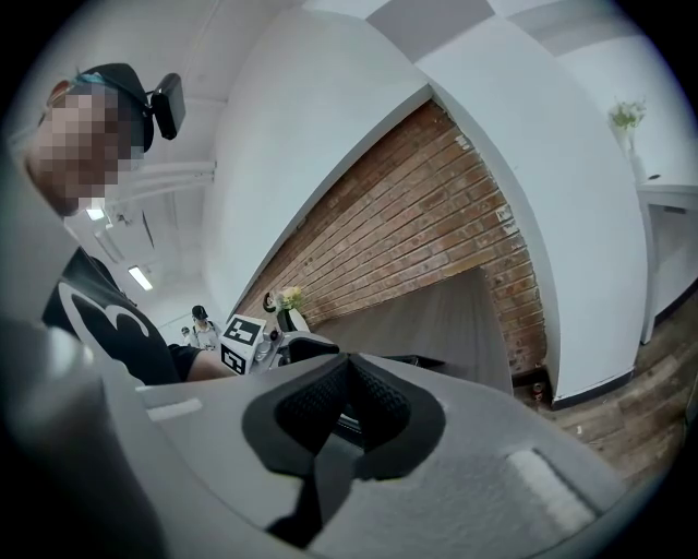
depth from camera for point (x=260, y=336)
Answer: About 24.5cm.
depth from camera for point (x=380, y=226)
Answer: About 74.9cm.
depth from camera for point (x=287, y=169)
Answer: About 76.7cm.
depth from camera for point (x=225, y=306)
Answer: About 258.7cm.
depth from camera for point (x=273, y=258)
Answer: About 134.9cm.
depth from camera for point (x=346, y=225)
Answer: About 84.6cm.
